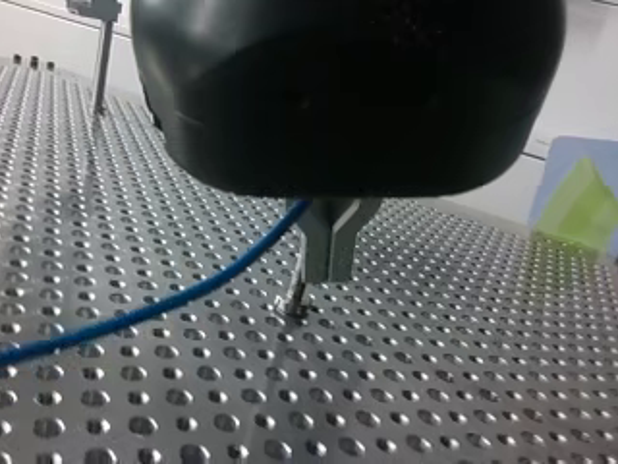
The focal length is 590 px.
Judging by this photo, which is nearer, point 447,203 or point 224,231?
point 224,231

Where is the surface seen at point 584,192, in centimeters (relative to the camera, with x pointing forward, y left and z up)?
(61.8, -28.1, 4.0)

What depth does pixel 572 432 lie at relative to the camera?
0.26m

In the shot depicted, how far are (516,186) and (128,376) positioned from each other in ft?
3.09

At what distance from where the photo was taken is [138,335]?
233 millimetres

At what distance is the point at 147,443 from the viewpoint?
178mm

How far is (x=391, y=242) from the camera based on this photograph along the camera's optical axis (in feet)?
1.47

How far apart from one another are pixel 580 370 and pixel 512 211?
2.532 ft

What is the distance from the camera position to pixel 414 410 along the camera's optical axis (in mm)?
237

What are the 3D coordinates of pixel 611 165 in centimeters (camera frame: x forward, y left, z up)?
(92.4, -45.9, 10.1)

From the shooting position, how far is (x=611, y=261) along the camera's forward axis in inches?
22.60

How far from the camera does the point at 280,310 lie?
0.29 metres

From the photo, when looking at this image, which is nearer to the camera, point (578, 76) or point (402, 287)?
point (402, 287)

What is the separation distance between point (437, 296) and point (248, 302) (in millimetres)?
133

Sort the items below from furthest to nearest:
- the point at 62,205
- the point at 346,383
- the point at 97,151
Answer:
the point at 97,151
the point at 62,205
the point at 346,383

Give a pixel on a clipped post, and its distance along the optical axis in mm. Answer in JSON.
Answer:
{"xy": [101, 53], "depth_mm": 586}

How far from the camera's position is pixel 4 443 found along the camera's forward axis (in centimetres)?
16.2

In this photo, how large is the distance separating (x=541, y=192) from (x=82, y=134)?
64.5cm
